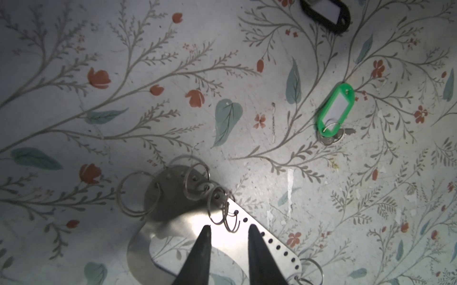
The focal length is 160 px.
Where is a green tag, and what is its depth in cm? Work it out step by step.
Position in the image: (340, 103)
Edge pixels: (321, 134), (350, 85)
Size in pixels = √((350 − 321)² + (134 − 85)²) = 57 px
Actual size ≈ 4.8 cm
Distance = focal length × actual size ÷ size in pixels = 160 × 4.8 ÷ 57 = 13.5 cm
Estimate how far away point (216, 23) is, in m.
0.107
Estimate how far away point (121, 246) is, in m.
0.106
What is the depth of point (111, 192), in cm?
10.1
